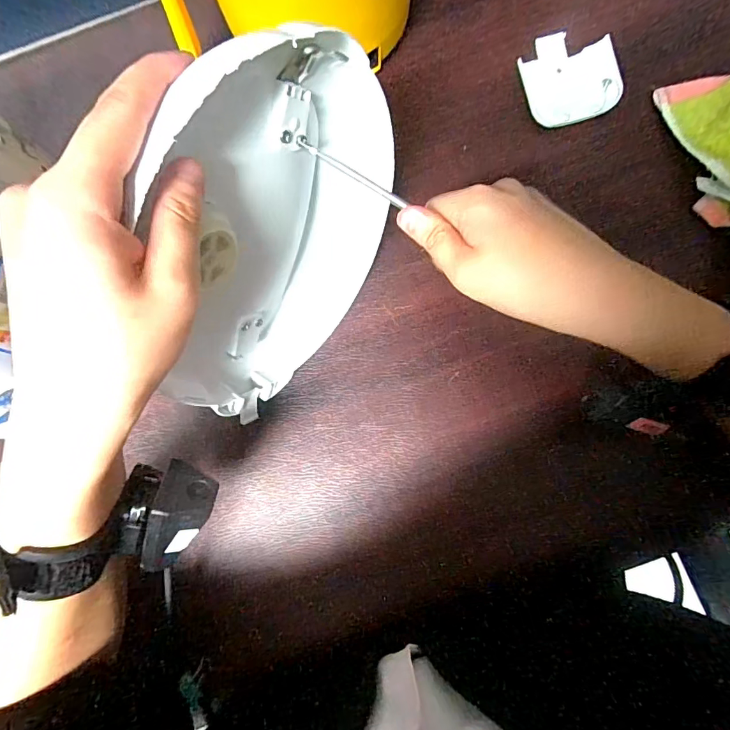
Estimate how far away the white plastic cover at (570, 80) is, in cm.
37.2
